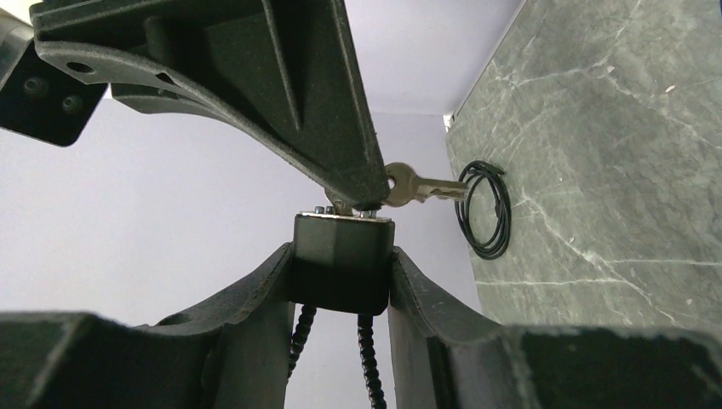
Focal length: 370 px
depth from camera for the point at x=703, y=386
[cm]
3.1 centimetres
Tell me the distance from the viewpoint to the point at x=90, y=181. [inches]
25.1 inches
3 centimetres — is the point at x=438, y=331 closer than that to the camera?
no
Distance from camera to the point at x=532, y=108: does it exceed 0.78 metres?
no
